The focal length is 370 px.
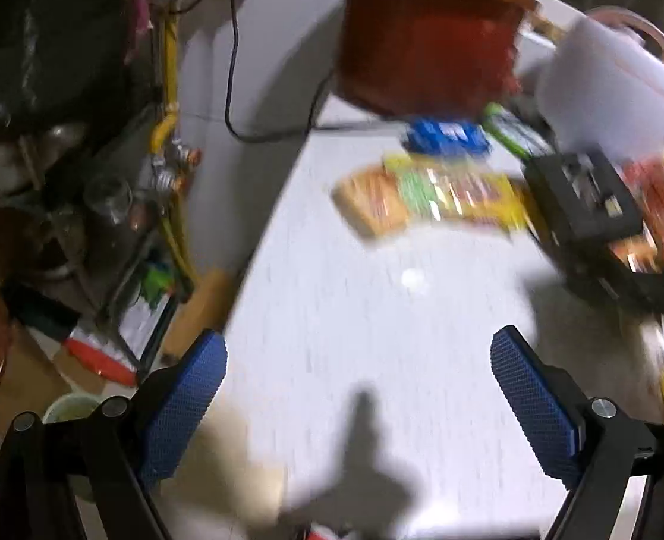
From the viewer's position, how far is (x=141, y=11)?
32.3cm

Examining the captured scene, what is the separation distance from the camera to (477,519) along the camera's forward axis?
0.14 m

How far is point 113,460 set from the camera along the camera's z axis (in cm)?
5.6

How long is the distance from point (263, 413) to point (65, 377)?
1005 millimetres

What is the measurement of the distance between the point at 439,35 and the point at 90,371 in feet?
3.57

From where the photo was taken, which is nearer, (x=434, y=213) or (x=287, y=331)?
(x=287, y=331)

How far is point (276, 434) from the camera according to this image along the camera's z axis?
163 mm

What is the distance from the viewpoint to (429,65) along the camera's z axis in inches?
12.08

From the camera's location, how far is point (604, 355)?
0.699 ft

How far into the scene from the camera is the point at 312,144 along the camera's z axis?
0.32 m

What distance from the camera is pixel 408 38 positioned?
0.957 ft

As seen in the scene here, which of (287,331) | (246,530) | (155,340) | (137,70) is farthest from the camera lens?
(155,340)

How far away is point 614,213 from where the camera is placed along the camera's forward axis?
246mm

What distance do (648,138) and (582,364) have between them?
31.6 cm

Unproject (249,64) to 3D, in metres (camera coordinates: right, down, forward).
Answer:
(-0.147, -0.344, 0.539)

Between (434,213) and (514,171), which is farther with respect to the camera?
(514,171)

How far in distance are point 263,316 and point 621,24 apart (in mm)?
549

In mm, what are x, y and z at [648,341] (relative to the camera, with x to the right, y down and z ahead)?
(271, 71, 224)

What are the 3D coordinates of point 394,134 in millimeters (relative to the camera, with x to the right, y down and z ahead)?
(63, -138, 351)

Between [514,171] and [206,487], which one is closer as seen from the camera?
[206,487]

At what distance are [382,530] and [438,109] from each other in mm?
368

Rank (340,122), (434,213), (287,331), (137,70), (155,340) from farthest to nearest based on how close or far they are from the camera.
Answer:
(155,340), (137,70), (340,122), (434,213), (287,331)

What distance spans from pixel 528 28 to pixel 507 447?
63.9cm
